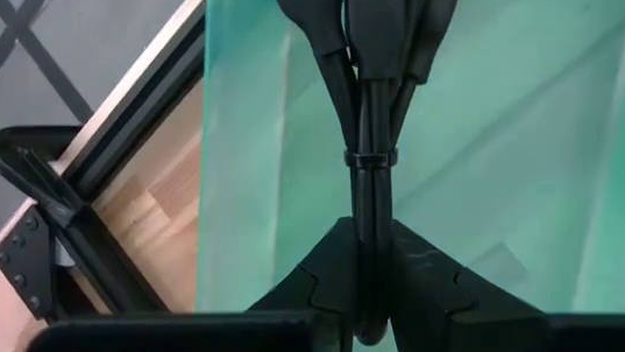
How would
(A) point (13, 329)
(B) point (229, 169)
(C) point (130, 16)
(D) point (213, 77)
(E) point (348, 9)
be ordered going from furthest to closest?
(C) point (130, 16)
(A) point (13, 329)
(B) point (229, 169)
(D) point (213, 77)
(E) point (348, 9)

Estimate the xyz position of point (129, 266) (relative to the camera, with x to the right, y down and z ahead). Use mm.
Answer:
(-129, 64, 274)

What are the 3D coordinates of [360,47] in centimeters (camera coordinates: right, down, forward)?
(1.0, -2.7, 7.9)

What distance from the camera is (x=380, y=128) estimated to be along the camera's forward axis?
0.270 feet

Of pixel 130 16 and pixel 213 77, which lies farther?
pixel 130 16

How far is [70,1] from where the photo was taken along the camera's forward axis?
53.97 inches

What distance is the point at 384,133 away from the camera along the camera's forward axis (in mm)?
83

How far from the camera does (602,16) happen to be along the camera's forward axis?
6.50 inches

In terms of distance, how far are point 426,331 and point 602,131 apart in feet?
0.546

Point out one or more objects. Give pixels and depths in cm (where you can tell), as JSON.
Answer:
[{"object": "bin", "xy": [518, 131], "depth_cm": 18.3}, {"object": "bundled black cable", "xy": [367, 26]}]

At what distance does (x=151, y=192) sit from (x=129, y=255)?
5.2 centimetres

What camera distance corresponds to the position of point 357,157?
3.30 inches

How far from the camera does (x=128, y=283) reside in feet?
0.874

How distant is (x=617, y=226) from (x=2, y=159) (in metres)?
0.358

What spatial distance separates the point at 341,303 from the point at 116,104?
241 mm

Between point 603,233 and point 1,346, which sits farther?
point 1,346

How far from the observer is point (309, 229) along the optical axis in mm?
228

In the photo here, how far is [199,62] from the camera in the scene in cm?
23.0
